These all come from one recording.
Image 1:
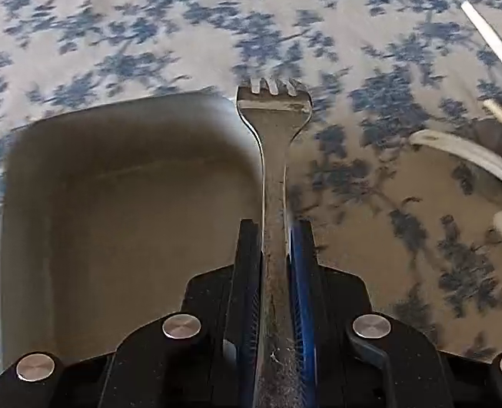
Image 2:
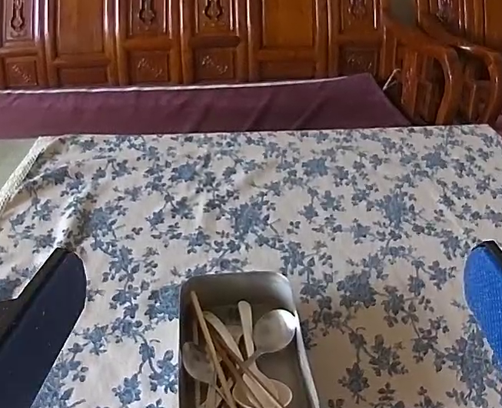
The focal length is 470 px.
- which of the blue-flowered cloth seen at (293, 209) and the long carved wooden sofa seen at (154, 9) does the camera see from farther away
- The long carved wooden sofa
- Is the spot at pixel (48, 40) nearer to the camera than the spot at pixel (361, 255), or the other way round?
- The spot at pixel (361, 255)
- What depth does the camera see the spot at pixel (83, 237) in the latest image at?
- 67 centimeters
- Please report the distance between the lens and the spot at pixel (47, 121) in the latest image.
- 128 centimeters
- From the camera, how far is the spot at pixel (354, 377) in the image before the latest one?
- 8 centimeters
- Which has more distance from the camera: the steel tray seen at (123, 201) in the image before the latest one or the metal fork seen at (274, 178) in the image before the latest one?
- The steel tray
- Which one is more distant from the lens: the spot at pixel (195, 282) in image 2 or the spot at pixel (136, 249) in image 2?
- The spot at pixel (136, 249) in image 2
